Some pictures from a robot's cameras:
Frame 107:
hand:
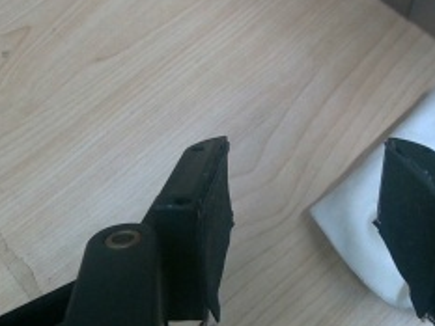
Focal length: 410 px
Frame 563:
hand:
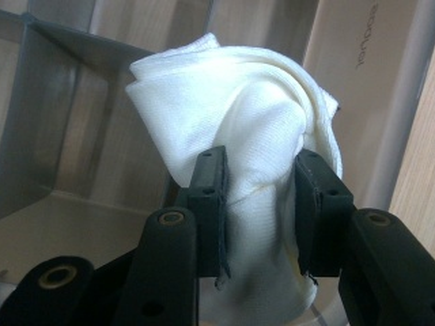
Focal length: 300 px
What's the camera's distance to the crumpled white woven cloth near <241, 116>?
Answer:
approx. 0.097 m
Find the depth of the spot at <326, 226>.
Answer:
approx. 0.075 m
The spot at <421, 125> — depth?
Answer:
approx. 0.171 m
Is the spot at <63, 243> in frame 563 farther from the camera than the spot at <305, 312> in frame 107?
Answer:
no
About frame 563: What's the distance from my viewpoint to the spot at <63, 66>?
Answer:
approx. 0.135 m
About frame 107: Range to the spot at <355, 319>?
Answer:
approx. 0.174 m
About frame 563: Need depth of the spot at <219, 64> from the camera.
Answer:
approx. 0.095 m
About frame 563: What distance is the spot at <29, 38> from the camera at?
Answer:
approx. 0.105 m
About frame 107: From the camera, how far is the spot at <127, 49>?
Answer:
approx. 0.240 m
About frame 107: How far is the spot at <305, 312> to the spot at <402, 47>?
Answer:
approx. 0.143 m
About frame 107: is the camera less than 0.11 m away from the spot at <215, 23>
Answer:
no
